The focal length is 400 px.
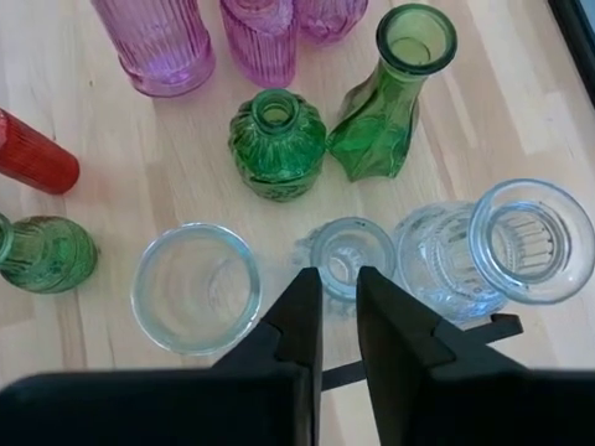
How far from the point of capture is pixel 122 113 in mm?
460

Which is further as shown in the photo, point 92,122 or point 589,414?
point 92,122

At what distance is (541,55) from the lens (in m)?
0.484

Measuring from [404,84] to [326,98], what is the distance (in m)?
0.278

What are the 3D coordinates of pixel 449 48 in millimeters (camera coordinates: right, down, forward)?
(68, -78, 179)

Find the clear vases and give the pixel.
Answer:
(495,253)

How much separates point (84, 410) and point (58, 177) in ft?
1.472

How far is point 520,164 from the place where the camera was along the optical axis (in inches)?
18.02

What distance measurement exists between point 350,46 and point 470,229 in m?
0.384

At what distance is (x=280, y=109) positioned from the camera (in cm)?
23.1

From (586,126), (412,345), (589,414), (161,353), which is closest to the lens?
(589,414)

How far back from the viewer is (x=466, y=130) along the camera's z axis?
1.525ft

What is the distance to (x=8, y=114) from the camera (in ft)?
1.118

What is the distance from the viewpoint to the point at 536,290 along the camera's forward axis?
0.163 meters

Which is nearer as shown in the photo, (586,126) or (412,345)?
(412,345)

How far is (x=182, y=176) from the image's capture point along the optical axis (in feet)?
1.467

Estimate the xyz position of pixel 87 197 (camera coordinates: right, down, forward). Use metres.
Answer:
(-0.234, -0.028, 0.441)

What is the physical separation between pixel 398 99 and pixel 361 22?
32.1 centimetres
